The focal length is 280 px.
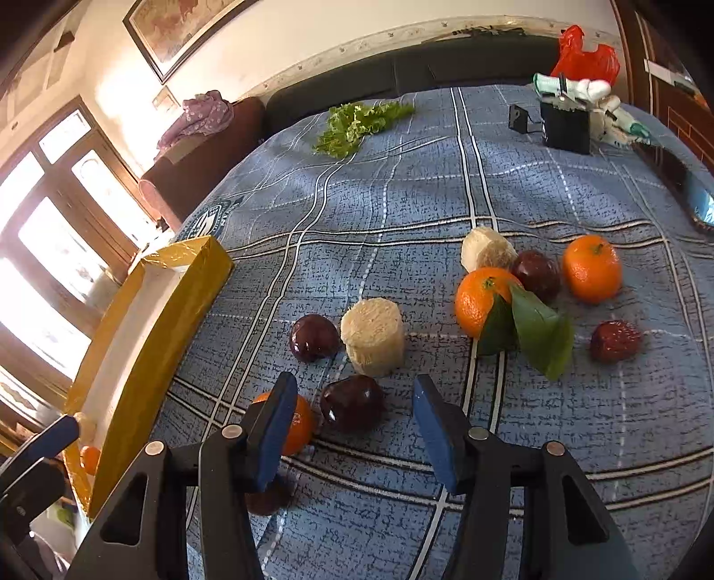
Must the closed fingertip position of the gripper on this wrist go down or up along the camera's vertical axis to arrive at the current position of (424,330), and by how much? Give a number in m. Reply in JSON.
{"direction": "up", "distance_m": 0.024}

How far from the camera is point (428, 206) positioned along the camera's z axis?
19.4cm

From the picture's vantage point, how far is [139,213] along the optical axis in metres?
2.35

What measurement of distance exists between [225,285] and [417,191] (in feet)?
0.65

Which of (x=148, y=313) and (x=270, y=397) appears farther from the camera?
(x=148, y=313)

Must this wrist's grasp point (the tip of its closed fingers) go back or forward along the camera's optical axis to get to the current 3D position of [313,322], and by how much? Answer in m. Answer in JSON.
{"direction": "forward", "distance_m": 0.022}

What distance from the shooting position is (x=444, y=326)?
0.460 feet

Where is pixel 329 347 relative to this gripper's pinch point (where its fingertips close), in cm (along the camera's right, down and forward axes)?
(-1.4, -1.5, 1.9)

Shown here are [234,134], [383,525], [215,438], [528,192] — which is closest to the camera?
[215,438]

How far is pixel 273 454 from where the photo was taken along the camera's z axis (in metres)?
0.08

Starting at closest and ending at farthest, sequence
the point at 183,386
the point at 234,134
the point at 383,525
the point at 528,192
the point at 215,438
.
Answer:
the point at 215,438
the point at 383,525
the point at 528,192
the point at 183,386
the point at 234,134

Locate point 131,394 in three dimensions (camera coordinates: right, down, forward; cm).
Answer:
(-18.0, 7.0, 16.0)

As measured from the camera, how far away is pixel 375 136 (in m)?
0.33

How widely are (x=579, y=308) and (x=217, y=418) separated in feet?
0.76

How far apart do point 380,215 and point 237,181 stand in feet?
1.21

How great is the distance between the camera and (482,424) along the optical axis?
103mm

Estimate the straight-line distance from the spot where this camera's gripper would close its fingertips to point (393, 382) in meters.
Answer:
0.02

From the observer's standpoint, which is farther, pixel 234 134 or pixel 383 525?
pixel 234 134

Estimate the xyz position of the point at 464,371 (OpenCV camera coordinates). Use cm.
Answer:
(5.4, 3.0, 12.1)

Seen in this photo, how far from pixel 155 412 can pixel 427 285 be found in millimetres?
241

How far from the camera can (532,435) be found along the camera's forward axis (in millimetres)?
91

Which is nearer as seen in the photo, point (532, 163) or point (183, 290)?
point (532, 163)

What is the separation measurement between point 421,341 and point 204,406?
0.16m

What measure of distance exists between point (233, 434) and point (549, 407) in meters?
0.13

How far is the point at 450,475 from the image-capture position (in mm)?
63

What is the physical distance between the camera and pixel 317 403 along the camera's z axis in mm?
141

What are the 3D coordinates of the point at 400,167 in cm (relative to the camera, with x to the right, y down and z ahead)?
(4.7, -14.0, 24.6)
